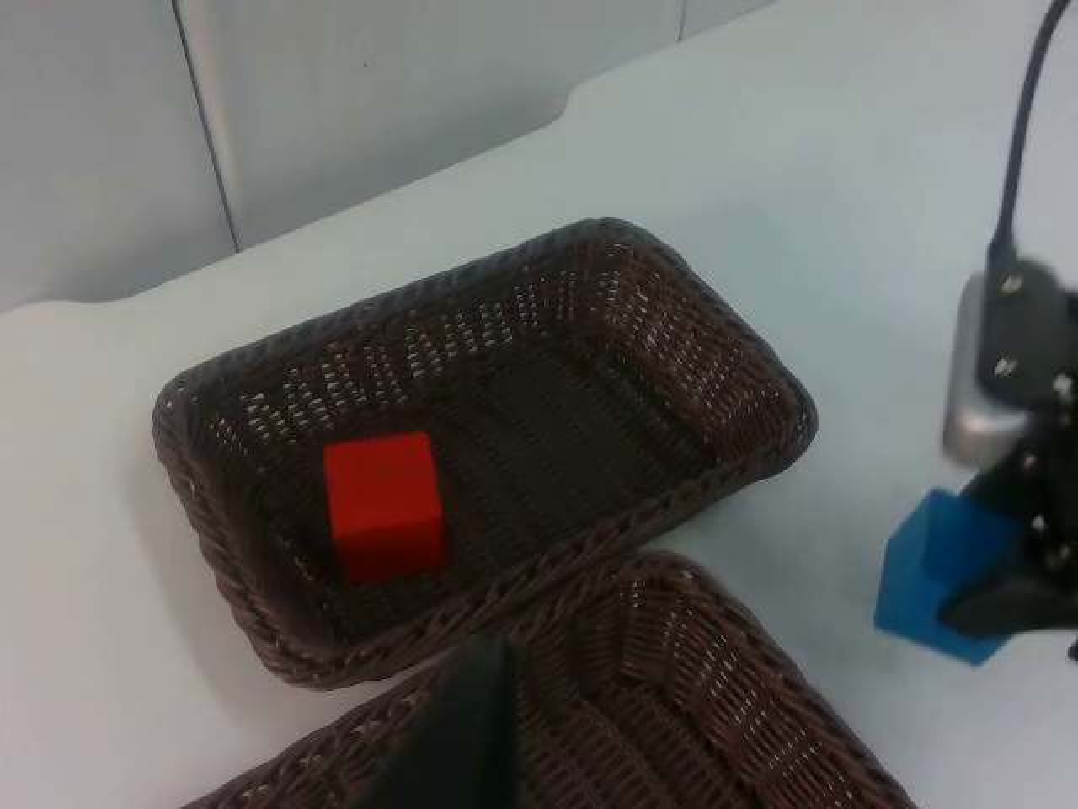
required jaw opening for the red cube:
5.0 centimetres.
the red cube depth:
46.4 centimetres.
